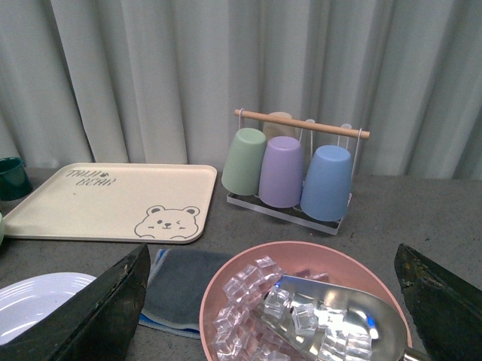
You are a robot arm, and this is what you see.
> what in-plane offset gets the end effector aligned with the metal scoop located at (369,315) in the wrist cam view
In cm, please. Answer in JSON. Positive means left and down.
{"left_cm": -11.8, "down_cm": 19.1}
> After going 30cm forward, am I still short of the plate located at (27,301)? Answer in JSON.
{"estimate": false}
> Do we move right or left to line up with the blue-grey cloth located at (183,271)? Answer in JSON.
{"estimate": "left"}
